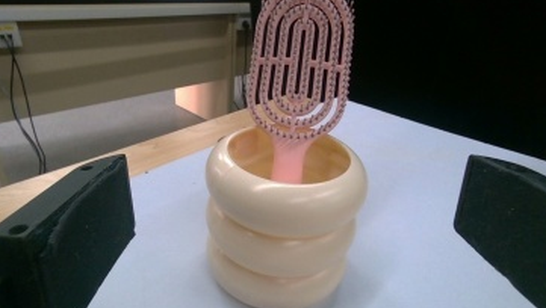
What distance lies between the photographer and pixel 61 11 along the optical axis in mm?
1159

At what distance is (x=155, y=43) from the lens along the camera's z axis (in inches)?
58.14

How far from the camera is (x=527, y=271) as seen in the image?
0.077 metres

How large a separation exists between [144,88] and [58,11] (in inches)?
18.00

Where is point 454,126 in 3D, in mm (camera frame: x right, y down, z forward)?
(365, -56, 677)

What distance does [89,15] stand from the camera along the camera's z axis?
4.010 feet

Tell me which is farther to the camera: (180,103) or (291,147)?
(180,103)

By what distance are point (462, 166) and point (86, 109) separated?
7.478ft

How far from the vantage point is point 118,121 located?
199.7 centimetres

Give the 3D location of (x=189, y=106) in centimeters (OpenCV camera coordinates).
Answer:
(-56.2, -32.1, 219.8)

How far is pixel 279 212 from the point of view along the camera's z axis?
0.575 ft

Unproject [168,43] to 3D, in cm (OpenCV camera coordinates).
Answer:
(-49.0, -52.1, 152.4)

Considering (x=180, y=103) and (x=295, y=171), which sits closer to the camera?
(x=295, y=171)

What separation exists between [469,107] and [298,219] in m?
0.608

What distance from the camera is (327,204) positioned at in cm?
17.9

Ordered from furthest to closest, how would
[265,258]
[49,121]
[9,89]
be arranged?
[49,121], [9,89], [265,258]

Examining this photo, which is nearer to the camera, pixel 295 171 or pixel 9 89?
pixel 295 171

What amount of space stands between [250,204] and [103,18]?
1379 millimetres

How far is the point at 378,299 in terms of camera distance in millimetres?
237

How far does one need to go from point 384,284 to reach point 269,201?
0.136 m

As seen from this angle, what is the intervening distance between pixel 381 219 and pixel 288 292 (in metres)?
0.149

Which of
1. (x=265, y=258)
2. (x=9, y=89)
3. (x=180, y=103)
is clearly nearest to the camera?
(x=265, y=258)

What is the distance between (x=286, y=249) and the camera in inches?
7.42
